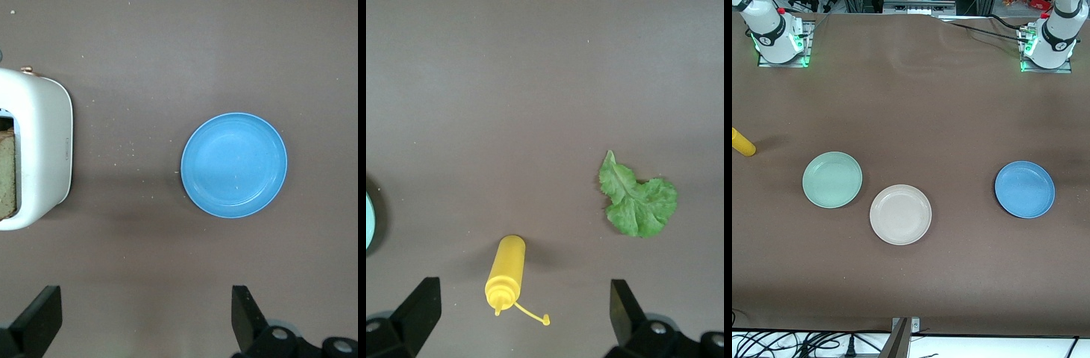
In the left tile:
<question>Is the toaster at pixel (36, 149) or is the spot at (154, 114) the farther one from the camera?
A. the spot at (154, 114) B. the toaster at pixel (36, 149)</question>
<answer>A</answer>
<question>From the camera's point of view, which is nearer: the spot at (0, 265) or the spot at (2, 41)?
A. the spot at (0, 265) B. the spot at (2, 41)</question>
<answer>B</answer>
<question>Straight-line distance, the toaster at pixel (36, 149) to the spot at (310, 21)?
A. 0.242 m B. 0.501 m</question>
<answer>B</answer>
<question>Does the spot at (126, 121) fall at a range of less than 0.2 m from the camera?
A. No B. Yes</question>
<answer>A</answer>
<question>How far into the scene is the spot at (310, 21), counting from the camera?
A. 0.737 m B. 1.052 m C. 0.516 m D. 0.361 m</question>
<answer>C</answer>
